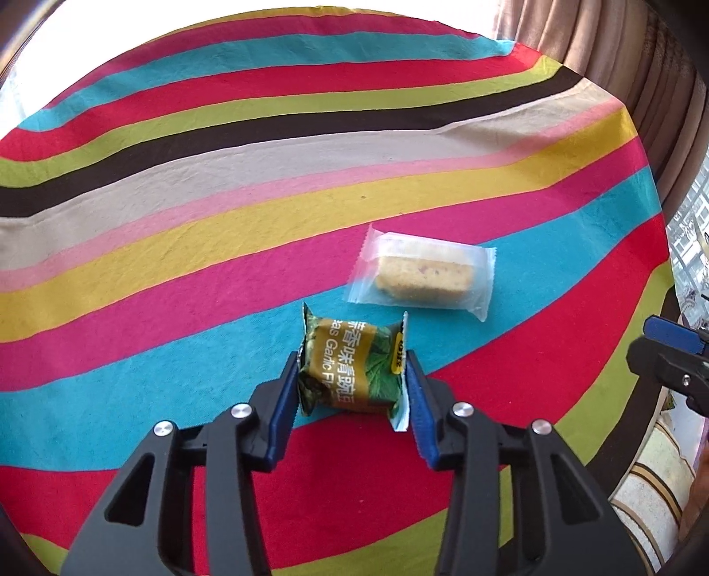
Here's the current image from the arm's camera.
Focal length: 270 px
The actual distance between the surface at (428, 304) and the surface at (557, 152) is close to 30.1 cm.
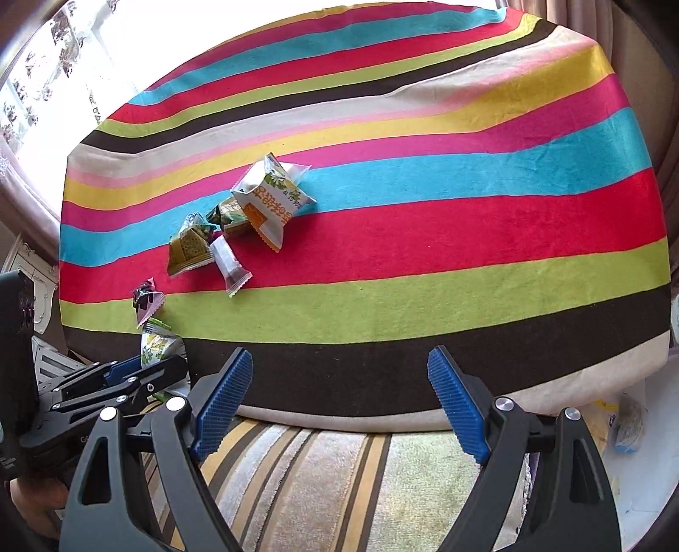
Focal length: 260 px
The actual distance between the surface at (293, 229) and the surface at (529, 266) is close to 19.2 cm.
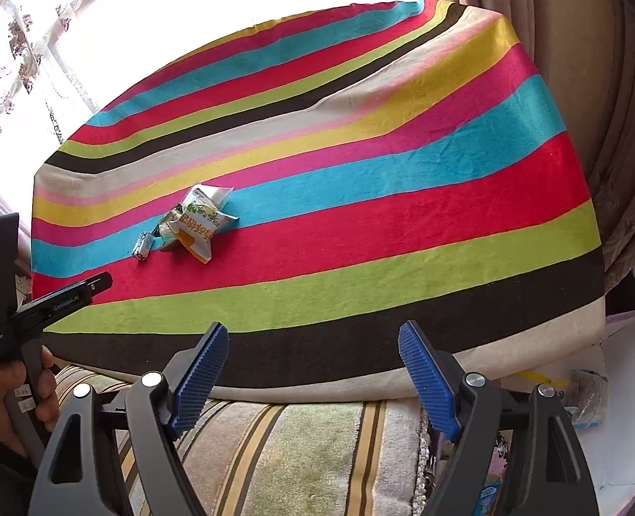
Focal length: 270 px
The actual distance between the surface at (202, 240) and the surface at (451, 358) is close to 23.6 cm.
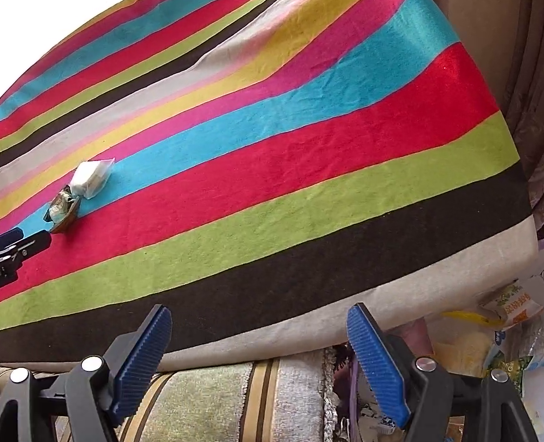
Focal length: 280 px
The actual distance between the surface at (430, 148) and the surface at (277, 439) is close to 23.2 cm.
